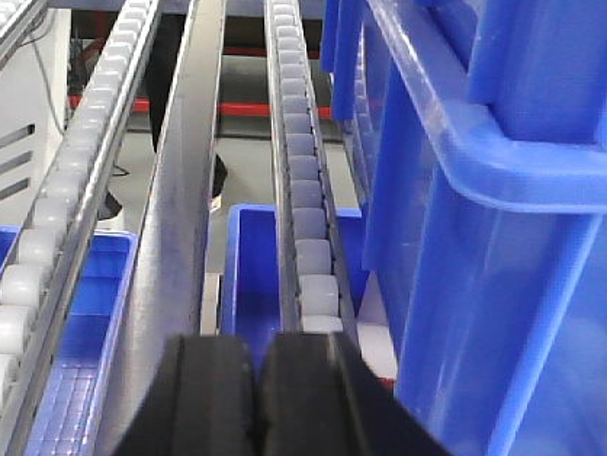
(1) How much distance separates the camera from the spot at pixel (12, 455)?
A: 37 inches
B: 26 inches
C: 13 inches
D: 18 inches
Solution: C
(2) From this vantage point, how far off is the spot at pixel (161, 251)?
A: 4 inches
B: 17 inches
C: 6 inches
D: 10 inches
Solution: B
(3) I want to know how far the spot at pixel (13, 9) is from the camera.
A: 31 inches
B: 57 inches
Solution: A
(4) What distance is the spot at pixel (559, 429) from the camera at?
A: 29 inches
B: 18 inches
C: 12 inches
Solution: C
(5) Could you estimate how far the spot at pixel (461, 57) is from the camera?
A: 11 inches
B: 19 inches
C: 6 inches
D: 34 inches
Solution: A
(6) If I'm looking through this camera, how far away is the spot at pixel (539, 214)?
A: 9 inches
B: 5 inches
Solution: A
